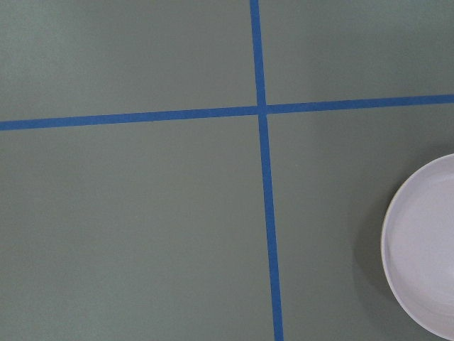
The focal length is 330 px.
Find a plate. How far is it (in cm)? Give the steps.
Position in the image: (418, 224)
Edge pixels: (417, 170), (417, 322)
Apparent span = 322 - 170 = 152 px
Real span ≈ 15.8 cm
Distance from the camera = focal length * real span / apparent span = 330 * 15.8 / 152 = 34.3 cm
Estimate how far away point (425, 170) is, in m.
0.348
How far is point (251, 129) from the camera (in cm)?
37.2
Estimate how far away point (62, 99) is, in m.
0.371
